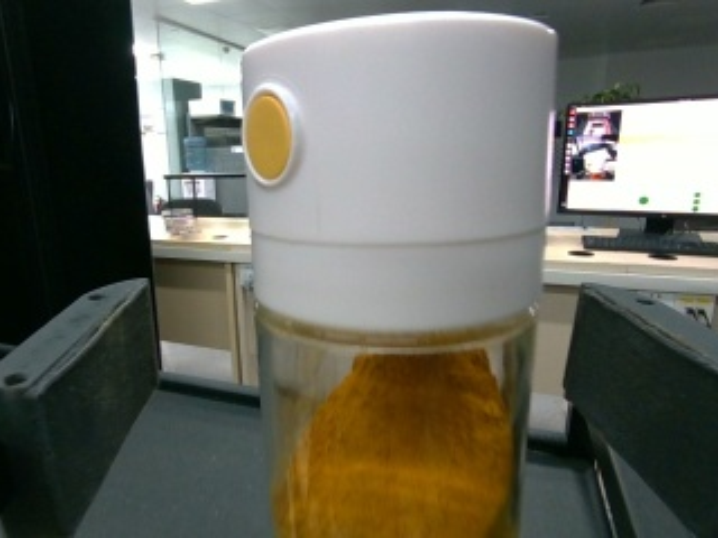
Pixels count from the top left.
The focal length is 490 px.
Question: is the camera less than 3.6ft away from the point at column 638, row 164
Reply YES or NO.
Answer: NO

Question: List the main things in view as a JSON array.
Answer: ["jar", "gripper jaws", "monitor", "keyboard", "desks", "plant"]

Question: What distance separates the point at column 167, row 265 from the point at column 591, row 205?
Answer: 4.7ft

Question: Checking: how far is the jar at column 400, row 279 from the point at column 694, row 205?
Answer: 5.7ft

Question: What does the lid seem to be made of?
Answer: White plastic

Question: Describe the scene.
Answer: A clear jar with a white lid and a yellow button stands between two dark gripper jaws, with orange-brown contents showing inside. Behind it is an office with light-coloured desks. A monitor that is switched on and a keyboard are on the right, with some green leaves above the screen.

